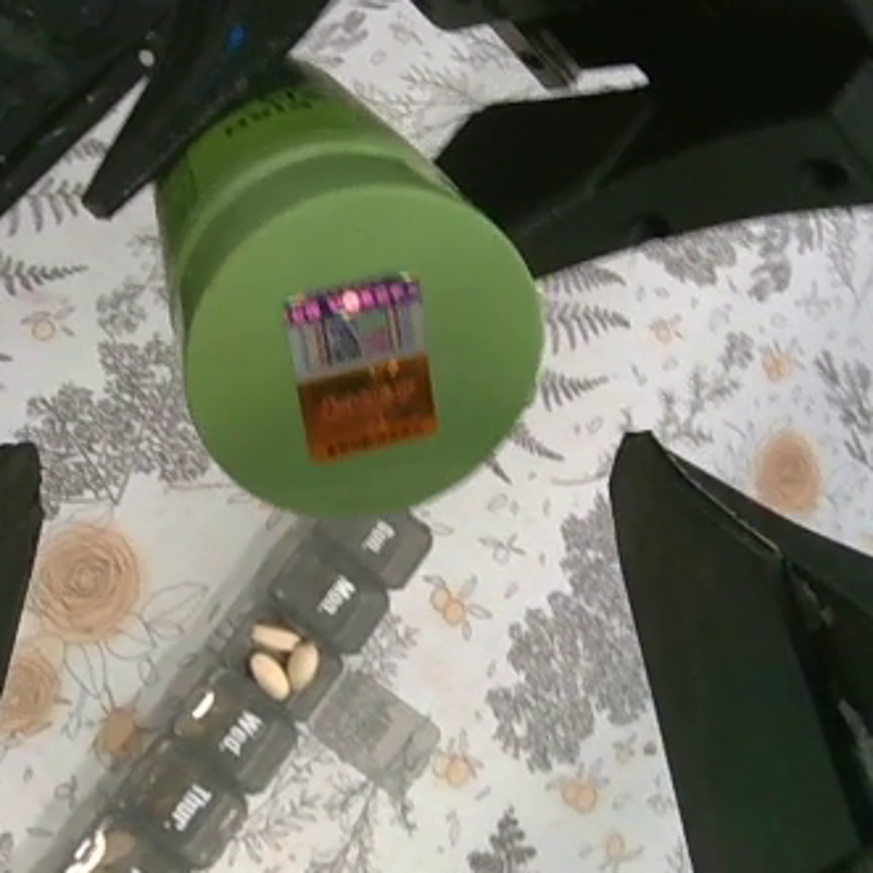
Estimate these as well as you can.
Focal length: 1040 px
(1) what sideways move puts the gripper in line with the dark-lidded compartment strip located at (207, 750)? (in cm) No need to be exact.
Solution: Left 4 cm
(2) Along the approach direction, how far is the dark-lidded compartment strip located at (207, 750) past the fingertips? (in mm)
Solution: Around 36 mm
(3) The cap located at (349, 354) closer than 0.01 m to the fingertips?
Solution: No
